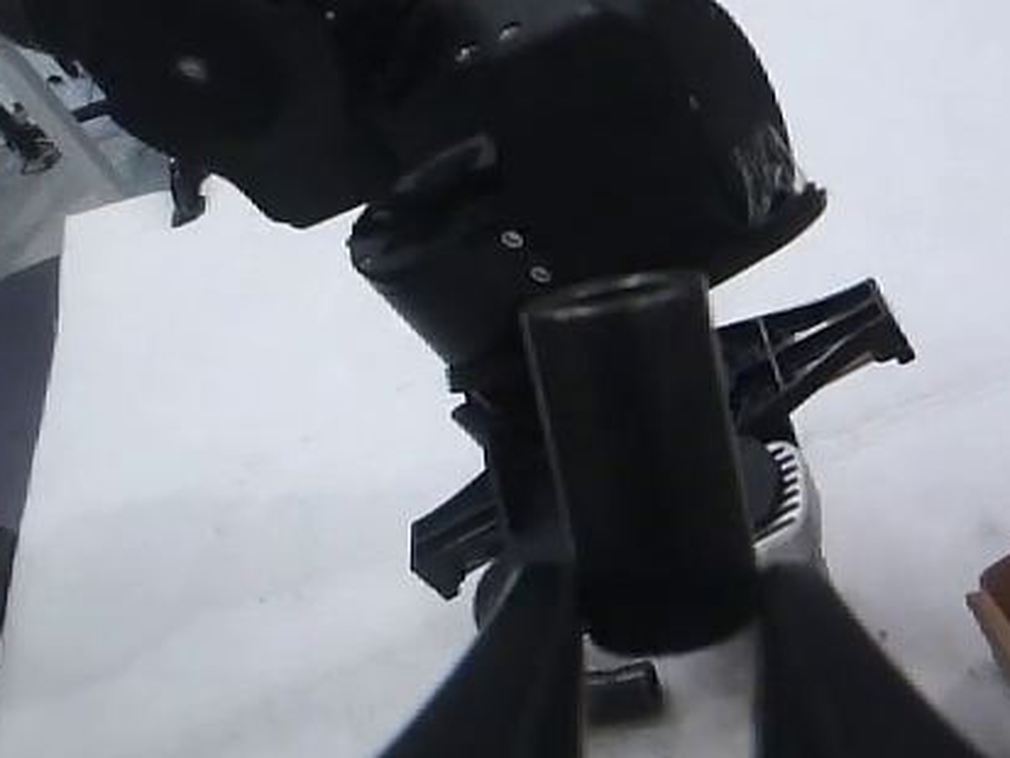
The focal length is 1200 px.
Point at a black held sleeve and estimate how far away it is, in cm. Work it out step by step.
Location: (622, 443)
Edge pixels: (609, 280), (684, 652)
Size in pixels = sqrt((684 - 609)^2 + (652 - 280)^2) = 379 px
Physical size ≈ 3.6 cm
Distance = focal length * physical size / size in pixels = 1200 * 3.6 / 379 = 11.4 cm
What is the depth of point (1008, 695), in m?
0.37
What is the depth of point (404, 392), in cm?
55.9
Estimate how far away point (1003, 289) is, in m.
0.49
